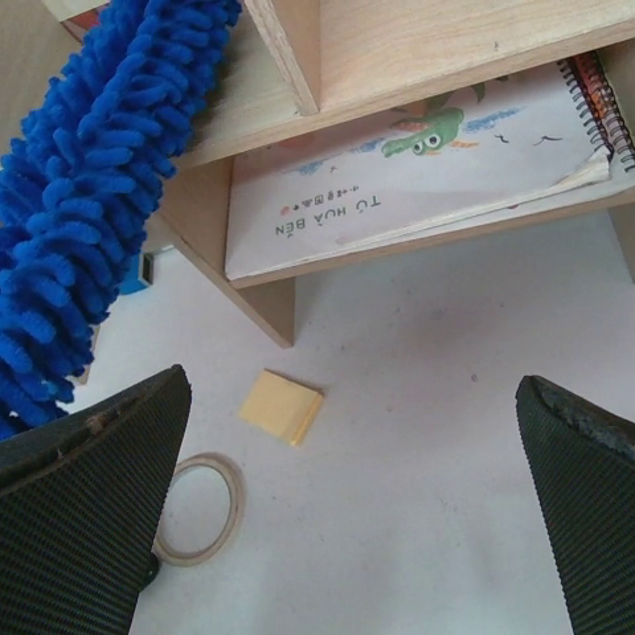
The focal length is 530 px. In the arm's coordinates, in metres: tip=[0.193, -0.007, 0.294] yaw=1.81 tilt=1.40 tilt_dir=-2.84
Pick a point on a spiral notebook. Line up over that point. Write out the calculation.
Spiral notebook: pixel (516, 142)
Where the gripper would land: (479, 528)
Offset right in the image ≈ 0.067 m
Offset up in the image ≈ 0.231 m
Image right, in the arm's axes = (cos(yaw), sin(yaw)) = (cos(1.81), sin(1.81)) = (-0.237, 0.972)
Image up, in the arm's axes = (-sin(yaw), cos(yaw)) = (-0.972, -0.237)
Move = offset right × image right + offset up × image up = 0.067 × (-0.237, 0.972) + 0.231 × (-0.972, -0.237) = (-0.240, 0.010) m
New position = tip + move = (0.193, -0.007) + (-0.240, 0.010) = (-0.047, 0.003) m
Distance to move = √((-0.240)² + 0.010²) = 0.240 m
Lined up before moving (within 0.02 m)? 0.240 ≥ 0.02, so no
